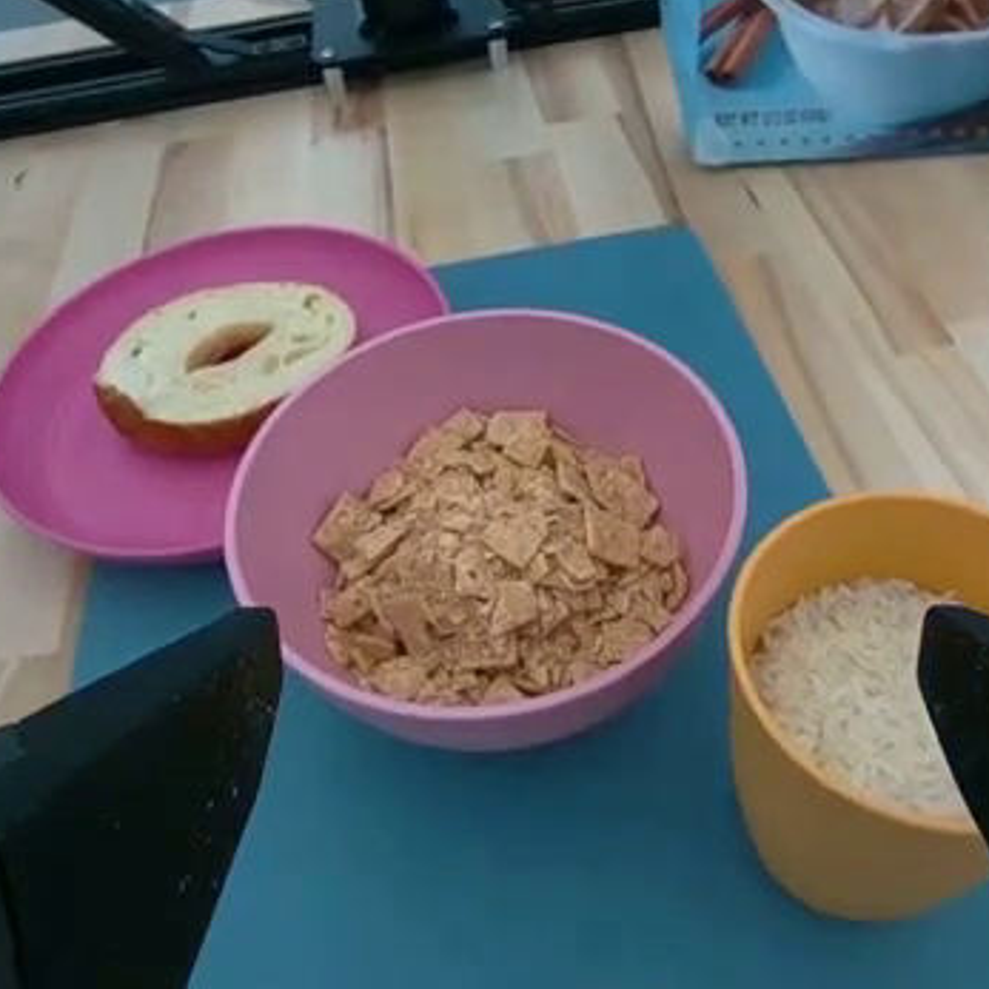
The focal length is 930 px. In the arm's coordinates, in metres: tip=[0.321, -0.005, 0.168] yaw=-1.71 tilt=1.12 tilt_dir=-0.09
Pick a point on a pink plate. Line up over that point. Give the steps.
Pink plate: pixel (78, 477)
Going straight down, the gripper lands: below the image
Gap right in the image ≈ -0.208 m
Gap up in the image ≈ 0.195 m
Image right, in the arm's axes = (cos(yaw), sin(yaw)) = (cos(-1.71), sin(-1.71)) = (-0.139, -0.990)
Image up, in the arm's axes = (-sin(yaw), cos(yaw)) = (0.990, -0.139)
Move = gap right · image right + gap up · image up = -0.208 · (-0.139, -0.990) + 0.195 · (0.990, -0.139) = (0.222, 0.179) m
Target = tip + move = (0.321, -0.005) + (0.222, 0.179) = (0.543, 0.174) m
Length of the move = √(0.222² + 0.179²) = 0.285 m
Lined up before moving (within 0.02 m)? 0.285 ≥ 0.02, so no
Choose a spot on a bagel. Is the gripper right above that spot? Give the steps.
Bagel: pixel (212, 354)
Going straight down, the gripper lands: below the image
Gap right in the image ≈ -0.159 m
Gap up in the image ≈ 0.248 m
Image right, in the arm's axes = (cos(yaw), sin(yaw)) = (cos(-1.71), sin(-1.71)) = (-0.139, -0.990)
Image up, in the arm's axes = (-sin(yaw), cos(yaw)) = (0.990, -0.139)
Move = gap right · image right + gap up · image up = -0.159 · (-0.139, -0.990) + 0.248 · (0.990, -0.139) = (0.268, 0.123) m
Target = tip + move = (0.321, -0.005) + (0.268, 0.123) = (0.589, 0.118) m
Length of the move = √(0.268² + 0.123²) = 0.295 m
Lined up (within 0.02 m)? 0.295 ≥ 0.02, so no
